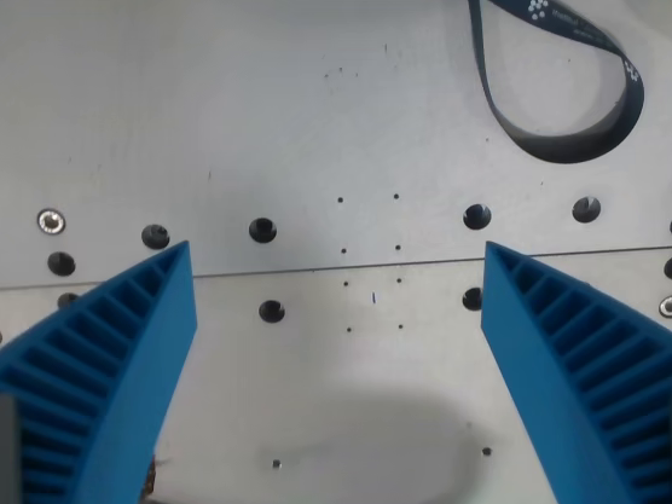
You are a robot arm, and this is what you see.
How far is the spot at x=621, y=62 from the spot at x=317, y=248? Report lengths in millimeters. 220 mm.
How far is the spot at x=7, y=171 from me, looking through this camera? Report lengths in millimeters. 464 mm.
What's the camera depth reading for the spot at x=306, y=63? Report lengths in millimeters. 436 mm.
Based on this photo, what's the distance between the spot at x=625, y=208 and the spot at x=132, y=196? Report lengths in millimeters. 320 mm.
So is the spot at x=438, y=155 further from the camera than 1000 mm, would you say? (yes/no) No.
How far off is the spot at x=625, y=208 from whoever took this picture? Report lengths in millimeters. 478 mm.
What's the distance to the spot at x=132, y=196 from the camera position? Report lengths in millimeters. 471 mm.
